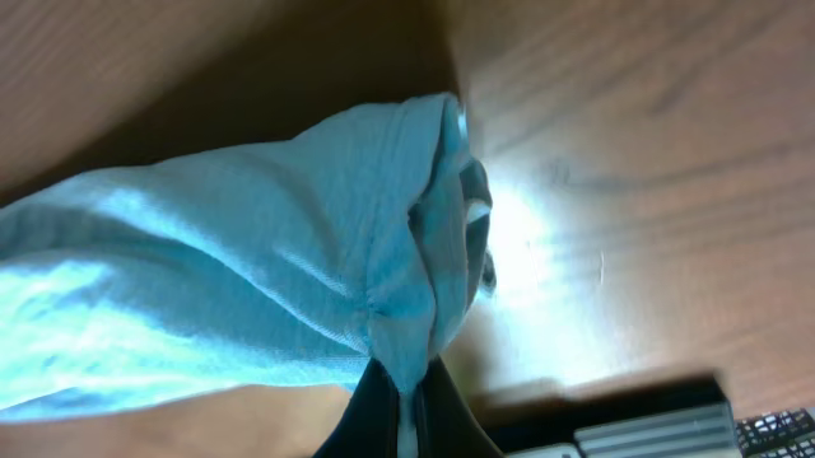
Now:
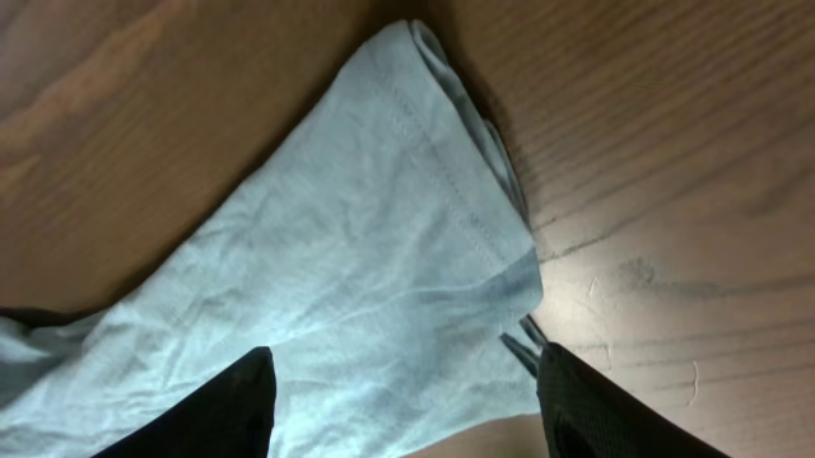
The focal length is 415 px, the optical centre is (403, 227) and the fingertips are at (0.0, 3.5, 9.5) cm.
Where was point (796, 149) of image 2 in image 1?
[688, 53]
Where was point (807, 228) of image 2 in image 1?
[692, 126]
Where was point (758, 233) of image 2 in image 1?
[655, 131]
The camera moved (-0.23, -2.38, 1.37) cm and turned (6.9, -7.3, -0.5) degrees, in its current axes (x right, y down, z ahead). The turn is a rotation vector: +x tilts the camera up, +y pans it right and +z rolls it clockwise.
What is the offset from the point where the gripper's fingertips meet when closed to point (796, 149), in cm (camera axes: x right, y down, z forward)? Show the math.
In image 1: (688, 53)
Lens distortion: small
Without the rotation = (688, 53) rotated by (-6.9, 7.3, 0.5) degrees = (760, 98)
Disparity in y = 98 - 149 = -51 px
Pixels from centre = 98 - 227 = -129 px
Depth = (focal length * move down - pixels from centre * move ahead) / disparity = (415 * (-2.38) - (-129) * 1.37) / (-51) = (-987.7 - (-176.73)) / (-51) = -810.97 / (-51) = 15.9 cm
Right of the camera = (x - centre x) * depth / focal length = (796 - 403) * 15.9 / 415 = 15.1 cm
Down from the camera = (y - centre y) * depth / focal length = (149 - 227) * 15.9 / 415 = -3.0 cm
From the fingertips = (right, down, depth) - fingertips = (15.1, -3.0, 15.9) - (0.0, 3.5, 9.5) = (15.1, -6.5, 6.4) cm
Between the fingers? no
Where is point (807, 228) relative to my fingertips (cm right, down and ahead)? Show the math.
In image 1: (692, 126)
Lens distortion: small
Without the rotation = (692, 126) rotated by (-6.9, 7.3, 0.5) degrees = (771, 173)
Disparity in y = 173 - 228 = -55 px
Pixels from centre = 173 - 227 = -54 px
Depth = (focal length * move down - pixels from centre * move ahead) / disparity = (415 * (-2.38) - (-54) * 1.37) / (-55) = (-987.7 - (-73.98)) / (-55) = -913.72 / (-55) = 16.6 cm
Right of the camera ≈ 16.4 cm
Down from the camera ≈ 0.0 cm
From the fingertips = (right, down, depth) - fingertips = (16.4, 0.0, 16.6) - (0.0, 3.5, 9.5) = (16.4, -3.5, 7.1) cm
Between the fingers? no
